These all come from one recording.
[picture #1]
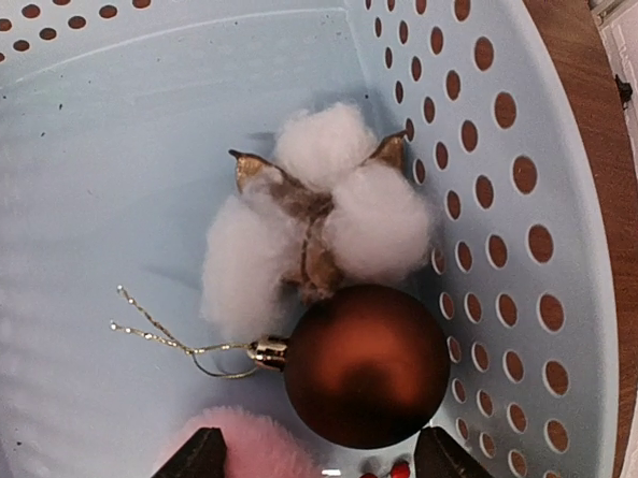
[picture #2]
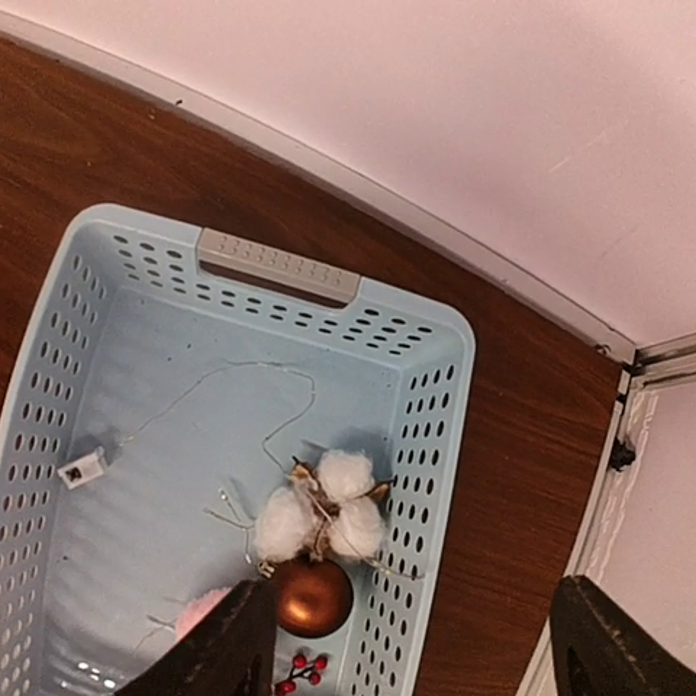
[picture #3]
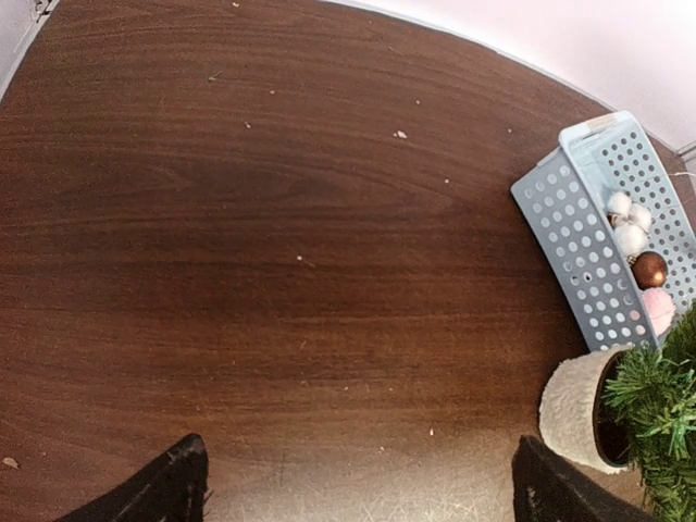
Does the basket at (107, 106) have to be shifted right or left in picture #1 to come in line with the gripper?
Right
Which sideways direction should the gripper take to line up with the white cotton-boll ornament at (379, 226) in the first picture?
Right
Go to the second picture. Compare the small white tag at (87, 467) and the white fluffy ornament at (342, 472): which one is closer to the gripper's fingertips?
The white fluffy ornament
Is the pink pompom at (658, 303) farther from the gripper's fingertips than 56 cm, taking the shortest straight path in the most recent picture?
No
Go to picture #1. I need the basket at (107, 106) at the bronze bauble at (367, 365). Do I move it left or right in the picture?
Right
